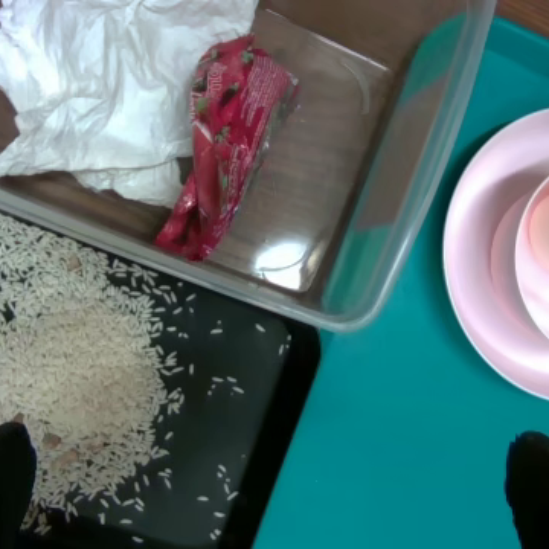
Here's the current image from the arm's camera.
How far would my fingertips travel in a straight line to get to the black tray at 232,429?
214 mm.
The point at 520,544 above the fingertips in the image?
No.
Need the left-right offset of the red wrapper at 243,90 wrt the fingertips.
15 mm to the left.
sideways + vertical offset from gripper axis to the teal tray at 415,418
91 mm to the right and 147 mm down.
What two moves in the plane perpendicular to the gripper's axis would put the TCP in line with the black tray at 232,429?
24 mm to the left and 143 mm down.
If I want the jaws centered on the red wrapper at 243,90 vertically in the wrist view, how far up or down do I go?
45 mm up.
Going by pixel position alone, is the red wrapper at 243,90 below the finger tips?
No.
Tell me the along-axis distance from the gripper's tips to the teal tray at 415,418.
171 mm.
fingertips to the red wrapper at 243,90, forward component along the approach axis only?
207 mm.
